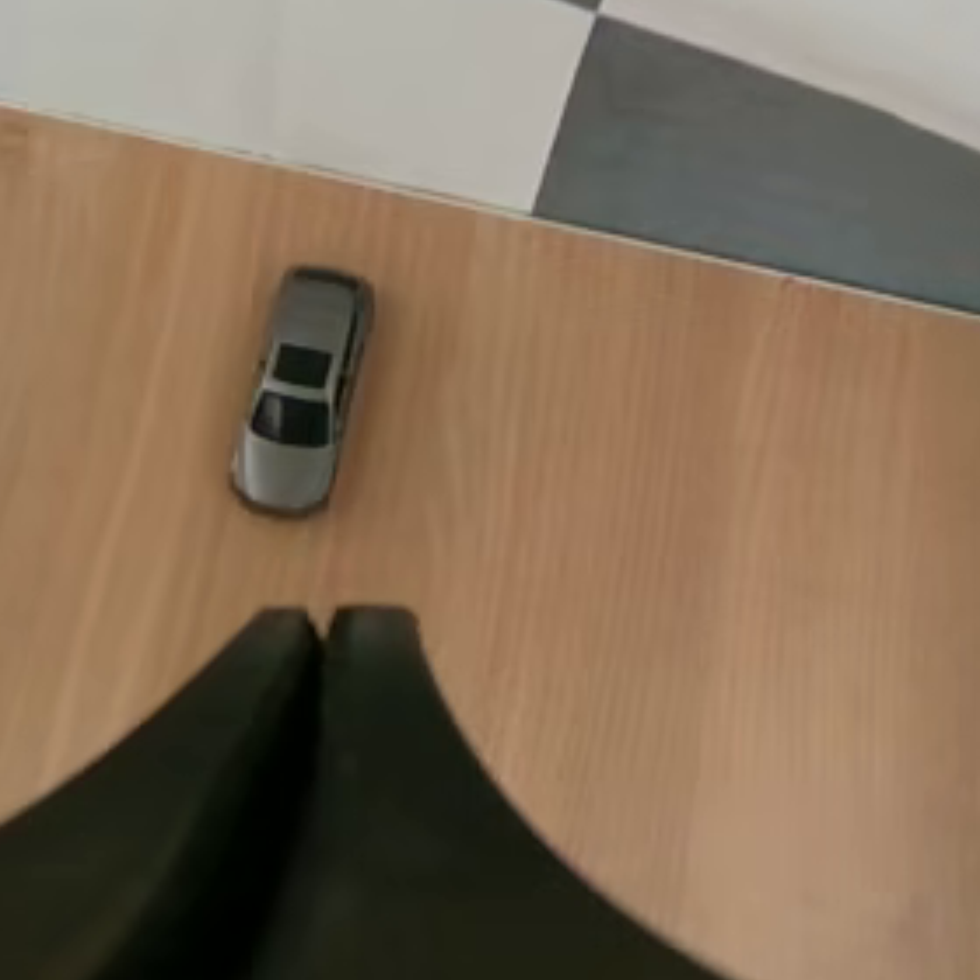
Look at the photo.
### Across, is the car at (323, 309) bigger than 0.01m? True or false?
true

